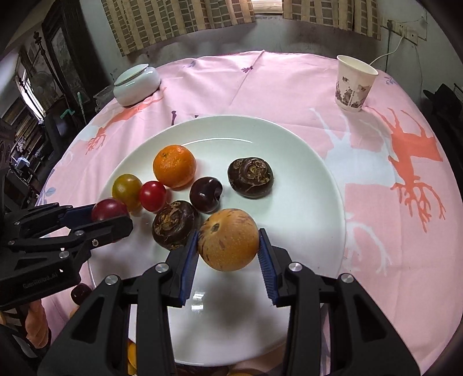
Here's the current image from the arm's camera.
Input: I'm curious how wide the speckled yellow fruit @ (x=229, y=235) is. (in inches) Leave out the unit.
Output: 1.5
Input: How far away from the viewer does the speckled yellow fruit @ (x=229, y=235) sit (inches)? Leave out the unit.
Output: 3.9
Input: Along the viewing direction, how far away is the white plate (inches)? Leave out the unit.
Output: 4.4
